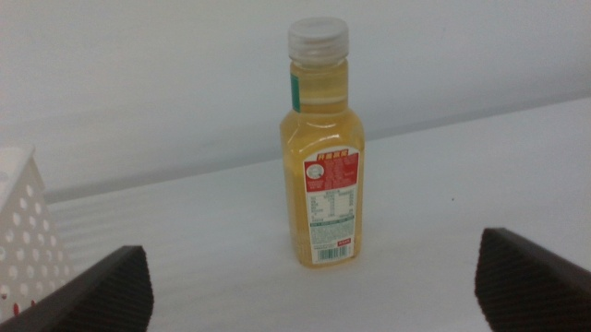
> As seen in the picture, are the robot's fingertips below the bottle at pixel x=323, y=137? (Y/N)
Y
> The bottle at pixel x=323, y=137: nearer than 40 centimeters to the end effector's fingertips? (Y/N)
Y
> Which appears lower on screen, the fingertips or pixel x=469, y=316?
pixel x=469, y=316
